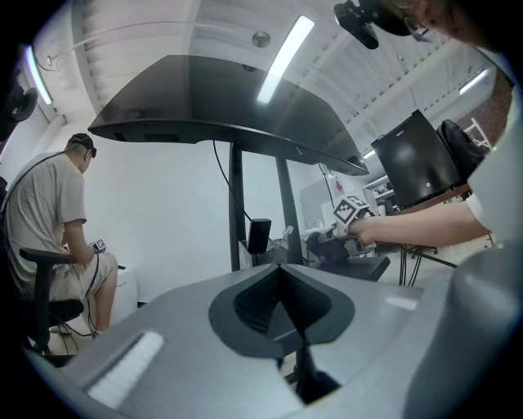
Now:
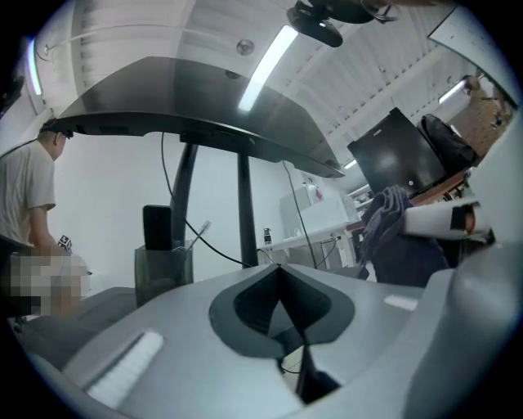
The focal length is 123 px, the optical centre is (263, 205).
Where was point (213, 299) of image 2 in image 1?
on the gripper
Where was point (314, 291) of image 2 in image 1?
on the gripper
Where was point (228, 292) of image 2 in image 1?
on the gripper
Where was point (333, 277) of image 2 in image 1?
on the gripper
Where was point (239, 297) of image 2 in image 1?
on the gripper
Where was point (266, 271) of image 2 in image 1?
on the gripper
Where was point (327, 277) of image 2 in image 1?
on the gripper
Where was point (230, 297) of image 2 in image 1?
on the gripper
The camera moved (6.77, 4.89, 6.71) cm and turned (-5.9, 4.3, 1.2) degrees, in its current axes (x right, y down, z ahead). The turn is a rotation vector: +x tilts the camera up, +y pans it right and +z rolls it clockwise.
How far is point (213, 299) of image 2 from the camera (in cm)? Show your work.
In image 1: it moves with the camera, so can't triangulate
Depth ≈ 5.5 cm
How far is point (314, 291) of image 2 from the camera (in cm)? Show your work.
In image 1: it moves with the camera, so can't triangulate
Depth ≈ 6.1 cm
